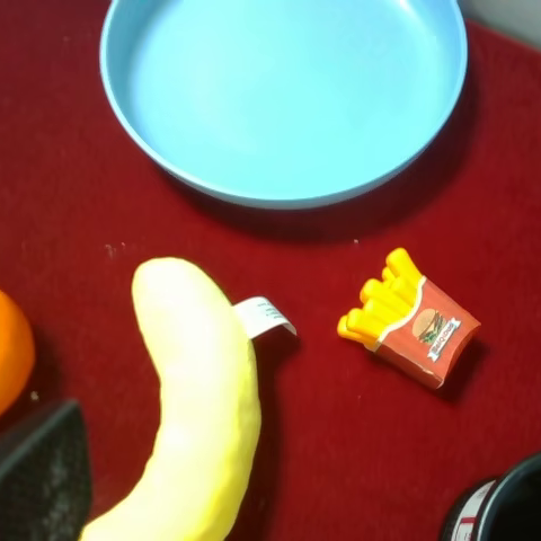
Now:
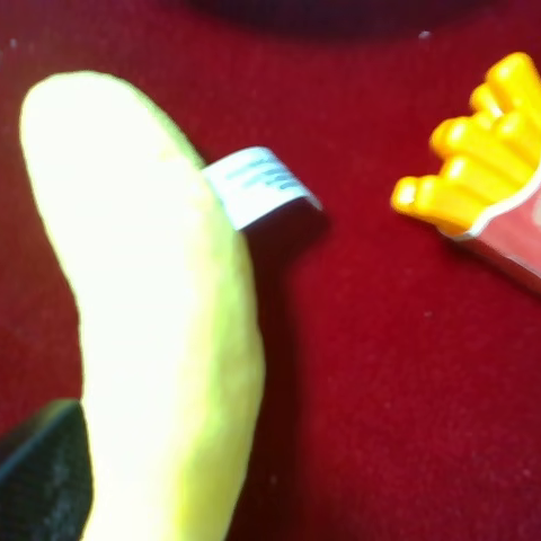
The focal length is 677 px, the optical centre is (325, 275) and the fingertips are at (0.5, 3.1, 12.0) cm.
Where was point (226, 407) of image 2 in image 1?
[242, 431]
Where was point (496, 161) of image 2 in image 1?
[391, 302]
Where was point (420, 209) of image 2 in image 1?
[351, 327]
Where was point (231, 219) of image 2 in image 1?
[246, 332]
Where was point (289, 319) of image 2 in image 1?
[275, 401]
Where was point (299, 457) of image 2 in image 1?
[279, 488]
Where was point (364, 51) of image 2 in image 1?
[323, 248]
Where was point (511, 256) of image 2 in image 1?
[401, 353]
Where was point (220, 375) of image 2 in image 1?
[238, 412]
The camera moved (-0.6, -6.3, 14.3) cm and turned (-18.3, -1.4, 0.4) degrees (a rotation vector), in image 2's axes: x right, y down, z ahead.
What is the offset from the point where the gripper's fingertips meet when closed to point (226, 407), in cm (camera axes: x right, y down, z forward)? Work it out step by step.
Match in image 1: (242, 431)
Lens distortion: small
Without the rotation = (242, 431) rotated by (18.3, 1.4, -0.4) degrees = (261, 212)
Shift in y = 212 - 407 = -195 px
Pixels from centre = 212 - 275 = -63 px
Depth = (focal length · move down - pixels from centre · move ahead) / shift = (677 · (-6.3) - (-63) · 14.3) / (-195) = (-4265.1 - (-900.9)) / (-195) = -3364.2 / (-195) = 17.3 cm
Right of the camera = (x - centre x) · depth / focal length = (226 - 325) · 17.3 / 677 = -2.5 cm
Down from the camera = (y - centre y) · depth / focal length = (407 - 275) · 17.3 / 677 = 3.4 cm
Offset = (right, down, depth) - fingertips = (-2.5, 3.4, 17.3) - (0.5, 3.1, 12.0) = (-3.0, 0.3, 5.3) cm
Between the fingers? no
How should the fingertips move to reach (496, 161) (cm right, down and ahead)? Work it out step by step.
Match in image 1: (391, 302)
Lens distortion: small
Without the rotation = (391, 302) rotated by (18.3, 1.4, -0.4) degrees = (410, 80)
Shift in x = 410 - 496 = -86 px
Pixels from centre = 410 - 325 = 85 px
Depth = (focal length · move right - pixels from centre · move ahead) / shift = (677 · (-0.6) - 85 · 14.3) / (-86) = (-406.2 - 1215.5) / (-86) = -1621.7 / (-86) = 18.9 cm
Right of the camera = (x - centre x) · depth / focal length = (496 - 325) · 18.9 / 677 = 4.8 cm
Down from the camera = (y - centre y) · depth / focal length = (161 - 275) · 18.9 / 677 = -3.2 cm
Offset = (right, down, depth) - fingertips = (4.8, -3.2, 18.9) - (0.5, 3.1, 12.0) = (4.3, -6.3, 6.9) cm
Between the fingers? no
